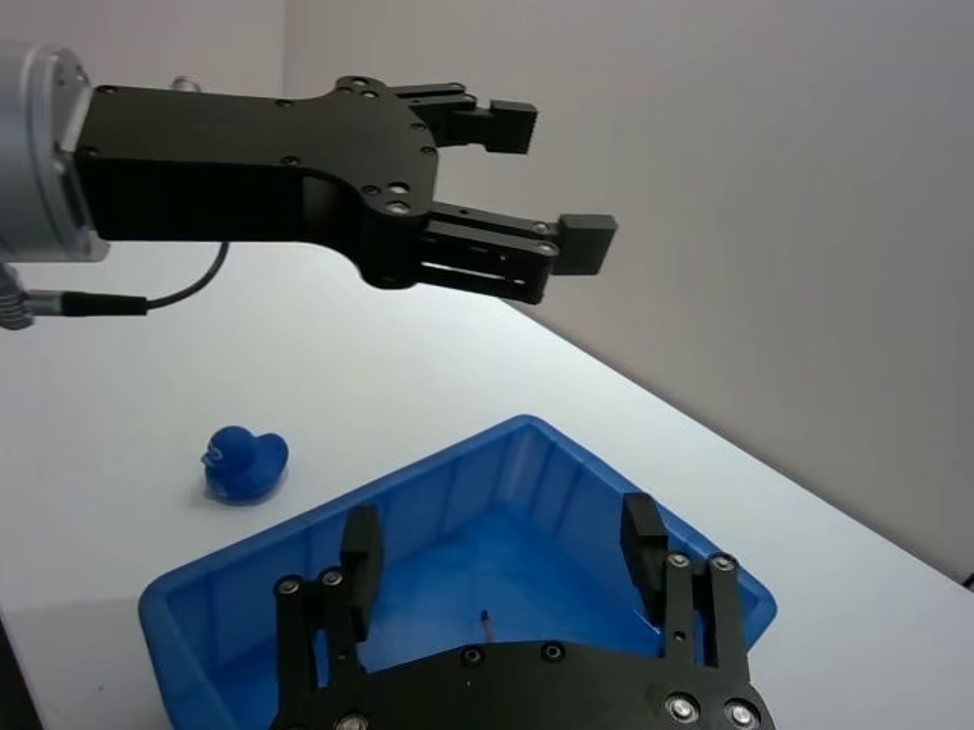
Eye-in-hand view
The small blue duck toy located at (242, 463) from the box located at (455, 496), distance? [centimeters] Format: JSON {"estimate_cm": 13.4}
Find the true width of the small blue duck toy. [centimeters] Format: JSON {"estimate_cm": 4.8}
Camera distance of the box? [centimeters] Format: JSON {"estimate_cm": 35.1}
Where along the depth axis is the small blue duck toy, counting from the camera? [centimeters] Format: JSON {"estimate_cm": 36.8}
